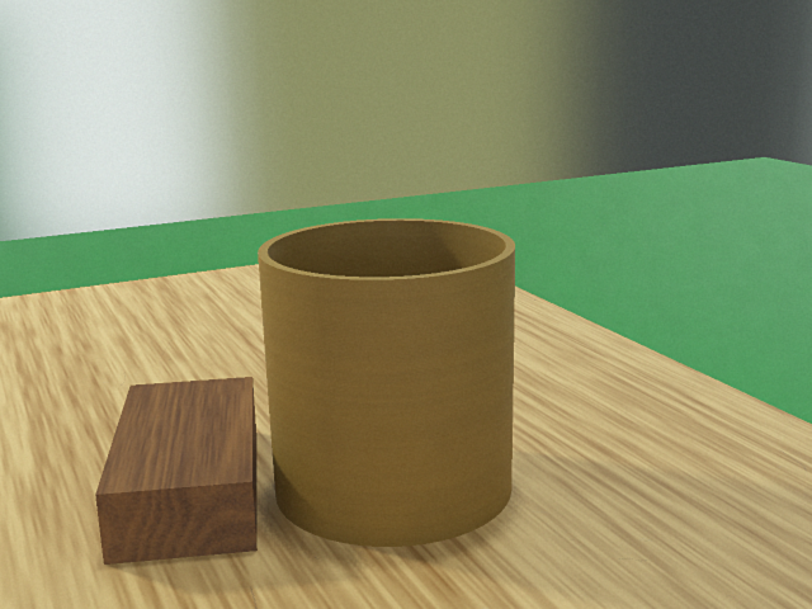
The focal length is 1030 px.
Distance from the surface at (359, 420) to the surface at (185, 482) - 6.1 centimetres
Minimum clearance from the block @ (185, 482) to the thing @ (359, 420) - 0.7 centimetres
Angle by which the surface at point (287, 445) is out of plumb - 1°
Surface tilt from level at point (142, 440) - 0°
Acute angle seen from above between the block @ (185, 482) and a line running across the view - 82°
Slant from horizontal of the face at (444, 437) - 90°
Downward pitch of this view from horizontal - 17°
